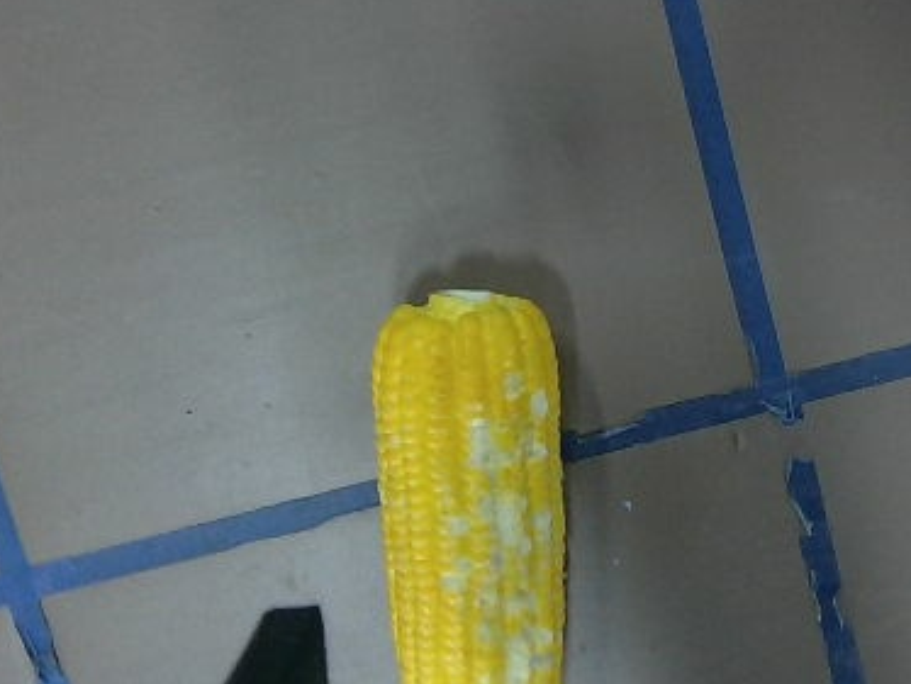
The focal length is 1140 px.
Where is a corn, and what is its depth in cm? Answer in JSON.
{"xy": [466, 402], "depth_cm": 32.7}
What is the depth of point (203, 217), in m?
0.349
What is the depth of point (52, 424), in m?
0.358
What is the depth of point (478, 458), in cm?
32.4
